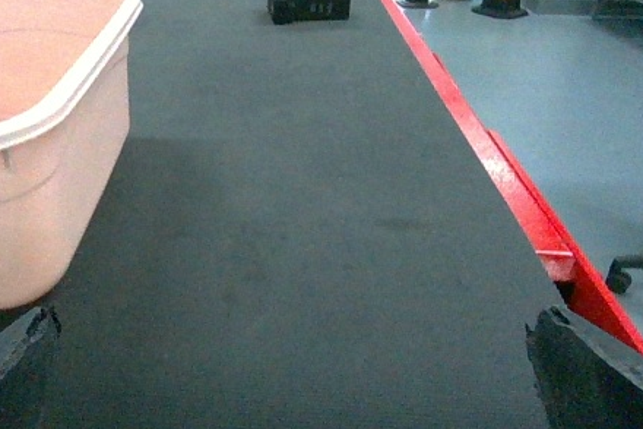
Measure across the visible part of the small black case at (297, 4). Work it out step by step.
Actual size ≈ 14.6 cm
Opposite edges: (267, 7), (350, 1)
Size in pixels = √((350 − 267)² + (7 − 1)²) = 83 px
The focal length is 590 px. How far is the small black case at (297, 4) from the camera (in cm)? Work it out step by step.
Distance from the camera = focal length × actual size ÷ size in pixels = 590 × 14.6 ÷ 83 = 103.8 cm
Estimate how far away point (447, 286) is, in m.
0.410
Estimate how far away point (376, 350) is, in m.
0.361
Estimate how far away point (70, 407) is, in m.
0.333
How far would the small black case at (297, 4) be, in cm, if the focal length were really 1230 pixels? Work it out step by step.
Distance from the camera = focal length × actual size ÷ size in pixels = 1230 × 14.6 ÷ 83 = 216.4 cm
